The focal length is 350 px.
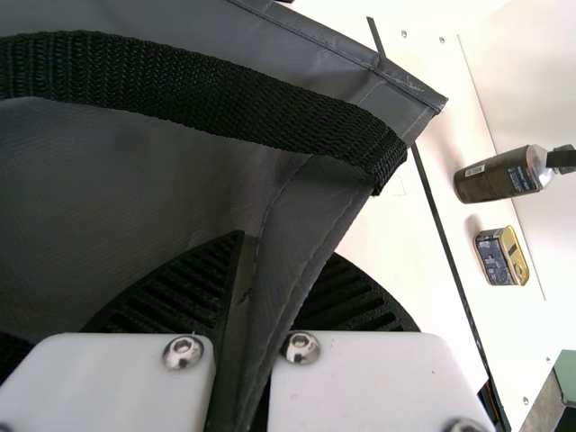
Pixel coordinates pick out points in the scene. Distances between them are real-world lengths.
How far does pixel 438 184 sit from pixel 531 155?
0.427 feet

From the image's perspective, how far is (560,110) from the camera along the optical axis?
2.082 feet

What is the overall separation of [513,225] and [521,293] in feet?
0.440

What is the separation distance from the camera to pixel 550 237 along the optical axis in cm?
68.6

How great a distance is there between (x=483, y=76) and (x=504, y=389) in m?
0.588

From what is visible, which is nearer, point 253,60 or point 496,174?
point 253,60

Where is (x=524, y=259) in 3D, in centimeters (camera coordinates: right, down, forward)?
(39.9, 8.3, 58.8)

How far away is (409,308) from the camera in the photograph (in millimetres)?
457

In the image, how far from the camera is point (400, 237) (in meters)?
0.474

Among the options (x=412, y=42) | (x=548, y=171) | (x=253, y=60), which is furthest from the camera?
(x=412, y=42)

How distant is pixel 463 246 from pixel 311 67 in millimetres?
448

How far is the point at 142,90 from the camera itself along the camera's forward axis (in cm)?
13.1

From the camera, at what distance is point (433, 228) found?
20.72 inches

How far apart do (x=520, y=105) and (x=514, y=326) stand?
0.418 metres

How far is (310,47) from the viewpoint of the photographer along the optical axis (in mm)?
250

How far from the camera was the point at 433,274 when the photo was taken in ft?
1.648

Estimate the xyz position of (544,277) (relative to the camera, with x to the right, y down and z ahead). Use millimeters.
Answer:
(526, 138, 712)

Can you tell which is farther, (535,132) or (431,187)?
(535,132)

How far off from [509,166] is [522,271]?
187 millimetres

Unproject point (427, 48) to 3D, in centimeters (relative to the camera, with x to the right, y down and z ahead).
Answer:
(25.7, -29.8, 63.9)

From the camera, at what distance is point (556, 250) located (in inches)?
26.94

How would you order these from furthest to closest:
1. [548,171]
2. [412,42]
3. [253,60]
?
[412,42] > [548,171] > [253,60]

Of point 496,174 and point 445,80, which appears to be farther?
point 445,80
